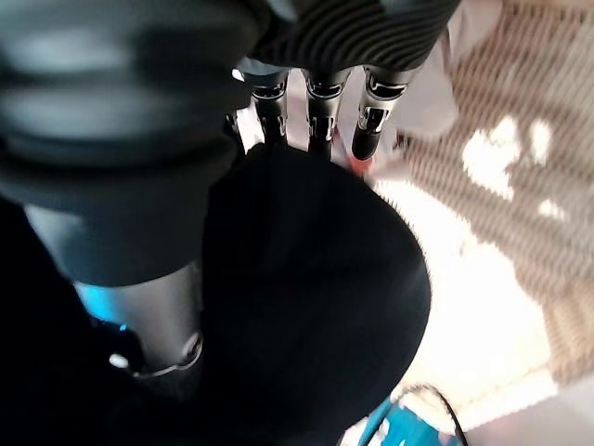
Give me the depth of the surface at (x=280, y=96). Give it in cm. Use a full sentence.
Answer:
The depth of the surface at (x=280, y=96) is 13.2 cm.
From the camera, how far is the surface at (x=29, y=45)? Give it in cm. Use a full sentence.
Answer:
In camera coordinates, the surface at (x=29, y=45) has a depth of 3.8 cm.
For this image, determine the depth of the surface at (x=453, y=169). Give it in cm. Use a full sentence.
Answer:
The distance from the camera to the surface at (x=453, y=169) is 22.7 cm.
